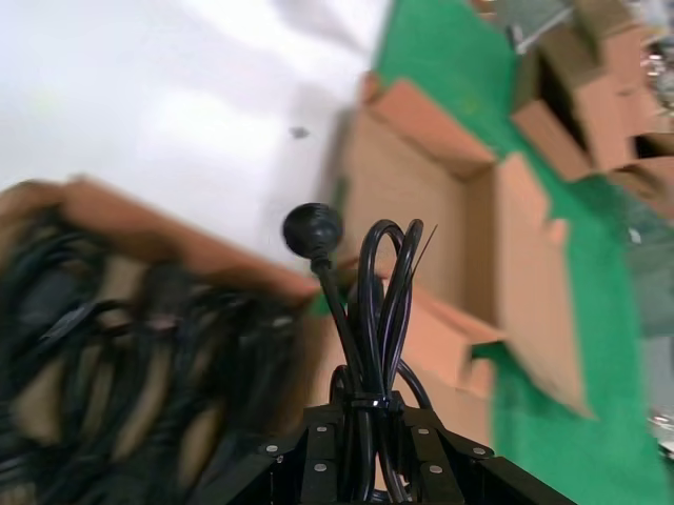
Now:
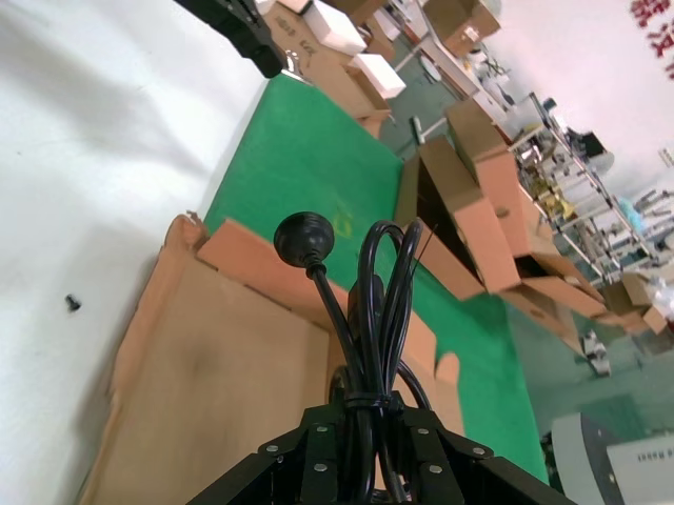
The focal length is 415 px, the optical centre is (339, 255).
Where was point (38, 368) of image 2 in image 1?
[290, 170]
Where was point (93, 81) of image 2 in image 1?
out of view
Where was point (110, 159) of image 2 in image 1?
[303, 37]
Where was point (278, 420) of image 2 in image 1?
[432, 235]
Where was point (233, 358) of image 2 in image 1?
[400, 187]
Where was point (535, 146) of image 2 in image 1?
[654, 56]
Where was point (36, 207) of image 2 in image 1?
[268, 68]
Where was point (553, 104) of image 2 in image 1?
out of view
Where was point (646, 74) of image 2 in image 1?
out of view
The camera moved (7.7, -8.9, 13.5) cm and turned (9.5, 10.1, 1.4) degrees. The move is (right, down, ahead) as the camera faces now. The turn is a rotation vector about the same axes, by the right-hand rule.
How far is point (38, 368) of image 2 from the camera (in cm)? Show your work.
Match in image 1: (290, 170)
Lens distortion: small
Corrected for the turn = (290, 170) rotated by (-9.5, -10.1, -1.4) degrees = (214, 240)
Parallax in x = 214 - 38 = 176 px
Pixels from centre = 214 - 339 = -125 px
Depth = (focal length * move right - pixels from centre * move ahead) / parallax = (415 * 7.7 - (-125) * 13.5) / 176 = (3195.5 - (-1687.5)) / 176 = 4883 / 176 = 27.7 cm
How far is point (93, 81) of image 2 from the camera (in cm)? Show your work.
Match in image 1: out of view, so can't triangulate
Estimated depth ~ 42.1 cm
